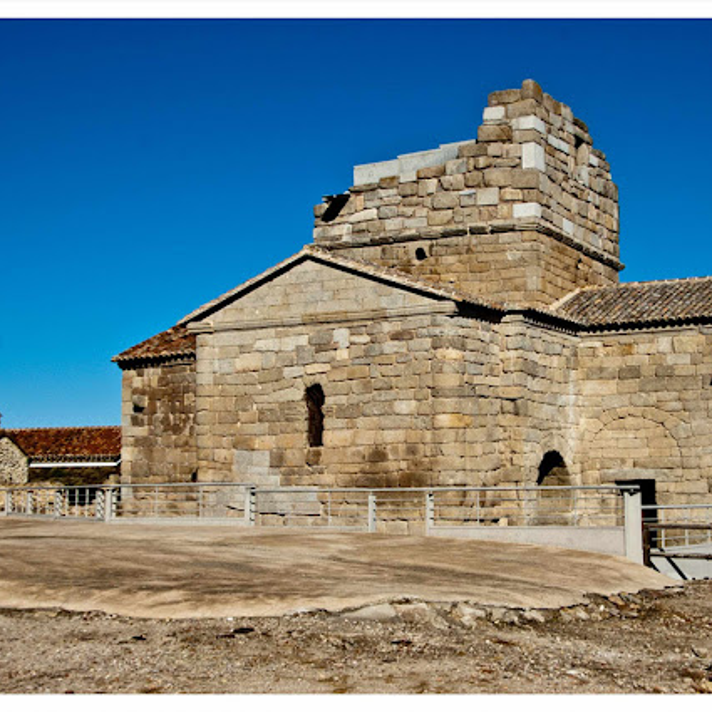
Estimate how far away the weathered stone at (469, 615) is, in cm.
1367.2
